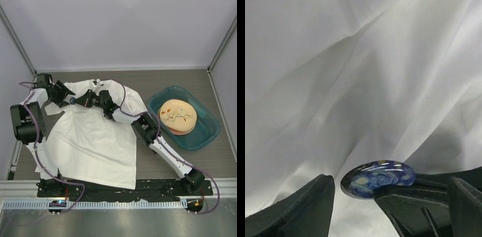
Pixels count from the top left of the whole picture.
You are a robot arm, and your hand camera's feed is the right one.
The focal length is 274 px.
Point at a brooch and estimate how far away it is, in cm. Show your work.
Position in the image: (378, 176)
Edge pixels: (342, 189), (410, 166)
Span in the image = sqrt((410 - 342)^2 + (189 - 166)^2) = 72 px
True span ≈ 4.1 cm
Distance = focal length * true span / span in the image = 274 * 4.1 / 72 = 15.6 cm
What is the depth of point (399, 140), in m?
0.202
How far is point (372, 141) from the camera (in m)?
0.173
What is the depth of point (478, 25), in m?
0.202
